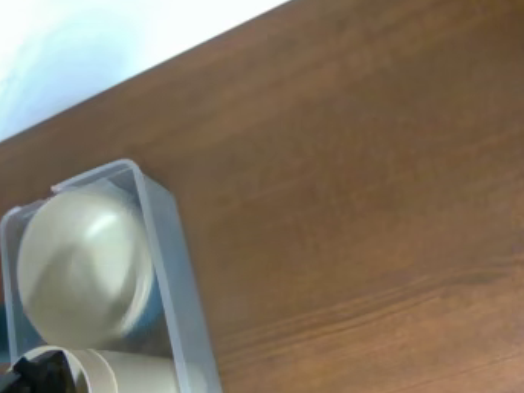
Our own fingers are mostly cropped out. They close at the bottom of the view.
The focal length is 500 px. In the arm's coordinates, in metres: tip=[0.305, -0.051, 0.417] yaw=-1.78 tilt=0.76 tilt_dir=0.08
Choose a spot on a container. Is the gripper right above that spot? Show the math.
Container: at (179, 332)
Spot straight below the gripper: (427, 353)
Error right in the image ≈ -0.232 m
Error up in the image ≈ 0.019 m
Image right, in the arm's axes = (cos(yaw), sin(yaw)) = (cos(-1.78), sin(-1.78)) = (-0.208, -0.978)
Image up, in the arm's axes = (-sin(yaw), cos(yaw)) = (0.978, -0.208)
Move = error right · image right + error up · image up = -0.232 · (-0.208, -0.978) + 0.019 · (0.978, -0.208) = (0.067, 0.223) m
Goal = tip + move = (0.305, -0.051) + (0.067, 0.223) = (0.372, 0.172) m
Length of the move = √(0.067² + 0.223²) = 0.233 m
Lined up (within 0.02 m)? 0.233 ≥ 0.02, so no
